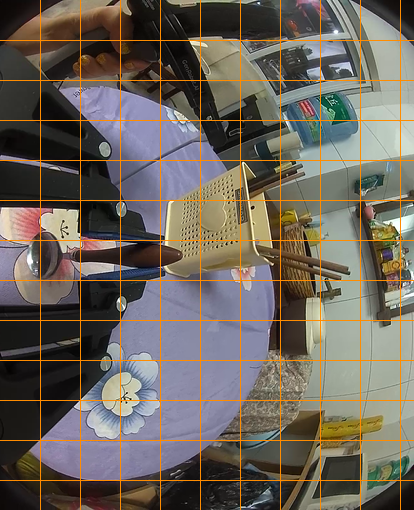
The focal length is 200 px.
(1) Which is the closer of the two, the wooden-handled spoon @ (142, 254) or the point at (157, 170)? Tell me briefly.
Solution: The wooden-handled spoon @ (142, 254), it seems.
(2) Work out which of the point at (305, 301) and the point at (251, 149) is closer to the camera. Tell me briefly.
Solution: Should be the point at (305, 301).
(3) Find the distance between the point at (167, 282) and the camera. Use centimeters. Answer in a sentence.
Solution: It's 30.1 centimeters away.
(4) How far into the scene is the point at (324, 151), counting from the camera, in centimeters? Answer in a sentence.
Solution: It's about 83.5 centimeters away.
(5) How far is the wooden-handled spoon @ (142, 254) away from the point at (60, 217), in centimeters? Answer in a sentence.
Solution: That's roughly 15.7 centimeters.
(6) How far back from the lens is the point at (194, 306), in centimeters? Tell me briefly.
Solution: About 33.8 centimeters from the camera.
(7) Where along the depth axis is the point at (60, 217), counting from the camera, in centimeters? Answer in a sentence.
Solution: The point at (60, 217) sits about 17.7 centimeters away.
